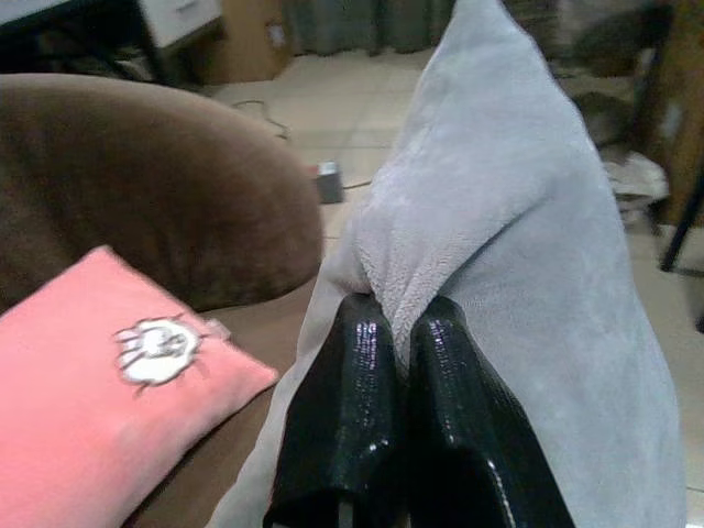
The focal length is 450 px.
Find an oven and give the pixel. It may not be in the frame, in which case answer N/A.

N/A

